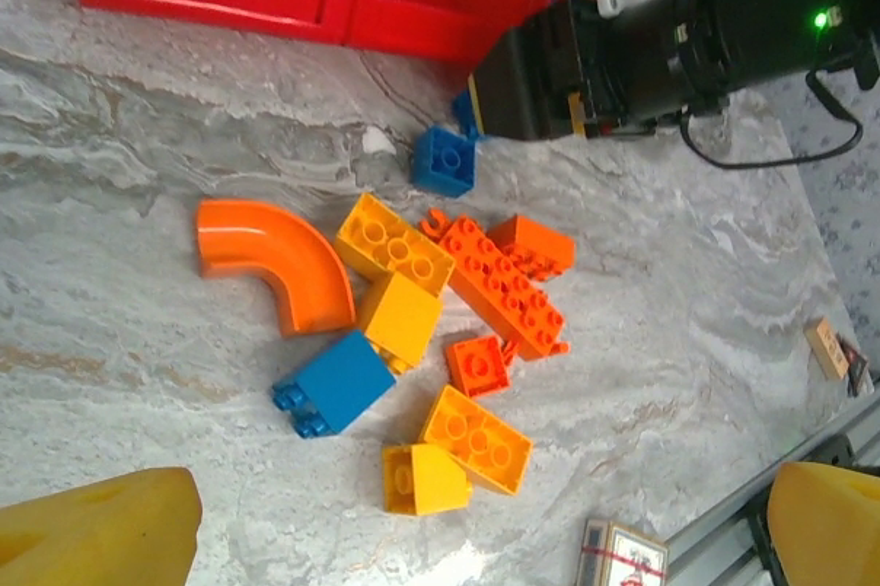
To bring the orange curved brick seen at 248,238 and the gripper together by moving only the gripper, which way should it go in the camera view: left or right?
Left.
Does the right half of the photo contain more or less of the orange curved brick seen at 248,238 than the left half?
Less.
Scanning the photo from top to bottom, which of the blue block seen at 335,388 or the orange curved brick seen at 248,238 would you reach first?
The orange curved brick.
